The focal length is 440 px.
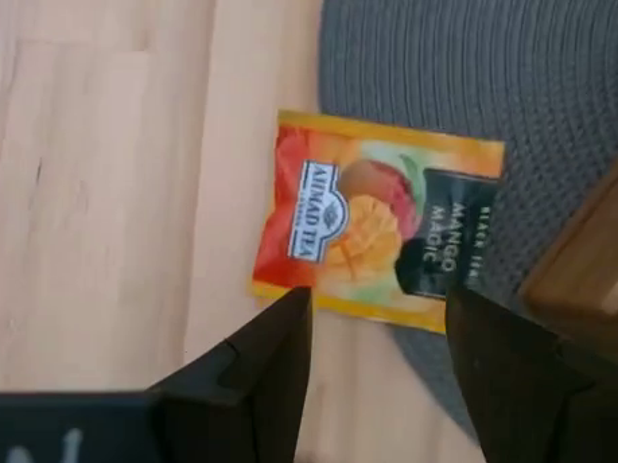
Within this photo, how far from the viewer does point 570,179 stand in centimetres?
15.1

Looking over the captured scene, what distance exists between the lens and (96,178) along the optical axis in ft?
0.51

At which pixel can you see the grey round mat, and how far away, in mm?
(513,82), 154 mm

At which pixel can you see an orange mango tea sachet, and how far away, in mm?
(372, 224), 145 mm

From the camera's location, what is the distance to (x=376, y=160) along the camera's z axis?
0.478ft

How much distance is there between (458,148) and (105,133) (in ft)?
0.40

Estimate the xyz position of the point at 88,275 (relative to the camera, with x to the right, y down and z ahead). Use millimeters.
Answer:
(-75, 15, 154)

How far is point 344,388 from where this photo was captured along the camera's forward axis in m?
0.15

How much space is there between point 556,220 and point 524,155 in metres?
0.03

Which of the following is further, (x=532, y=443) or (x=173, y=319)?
(x=173, y=319)

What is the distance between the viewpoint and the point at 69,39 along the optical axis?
0.529ft

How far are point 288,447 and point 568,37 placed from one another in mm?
168

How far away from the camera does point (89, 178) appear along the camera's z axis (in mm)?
157

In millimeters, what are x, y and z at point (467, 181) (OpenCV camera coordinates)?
(54, -17, 144)

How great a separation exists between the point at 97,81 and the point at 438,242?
13.2 cm

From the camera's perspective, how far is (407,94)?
154 millimetres

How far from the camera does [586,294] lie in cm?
11.0
